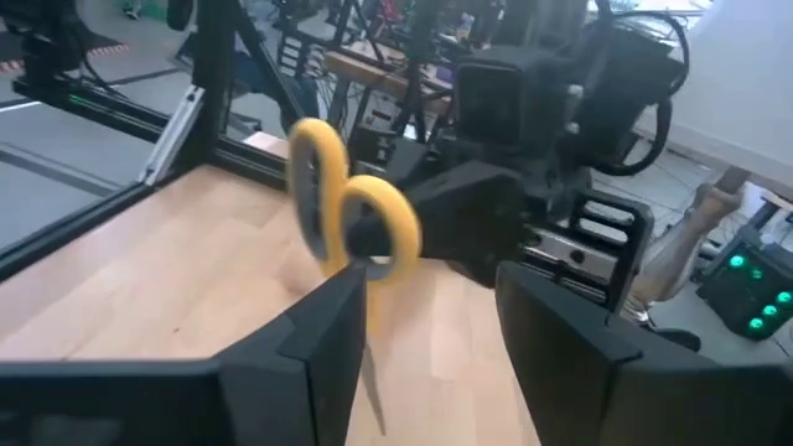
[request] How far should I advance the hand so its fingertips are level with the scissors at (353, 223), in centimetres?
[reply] 5.9 centimetres
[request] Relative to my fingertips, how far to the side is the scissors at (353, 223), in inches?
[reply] 1.1 inches left
